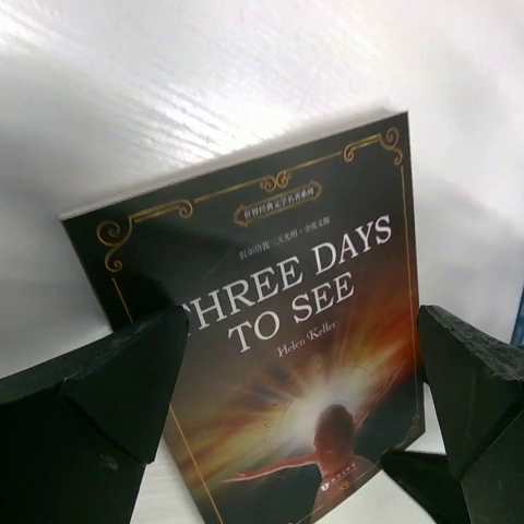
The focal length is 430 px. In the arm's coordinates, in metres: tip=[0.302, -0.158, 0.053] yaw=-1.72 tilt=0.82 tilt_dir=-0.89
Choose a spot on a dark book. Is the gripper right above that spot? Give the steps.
Dark book: at (284, 250)
Going straight down, the gripper lands at: (257, 288)
Error right in the picture ≈ 0.013 m
Error up in the picture ≈ 0.014 m
Picture right, in the arm's axes = (cos(yaw), sin(yaw)) = (cos(-1.72), sin(-1.72)) = (-0.149, -0.989)
Picture up, in the arm's axes = (-sin(yaw), cos(yaw)) = (0.989, -0.149)
Move = error right × picture right + error up × picture up = 0.013 × (-0.149, -0.989) + 0.014 × (0.989, -0.149) = (0.012, -0.015) m
Target = tip + move = (0.302, -0.158) + (0.012, -0.015) = (0.314, -0.173) m
Length of the move = √(0.012² + (-0.015)²) = 0.019 m
Lined up (within 0.02 m)? 0.019 < 0.02, so yes
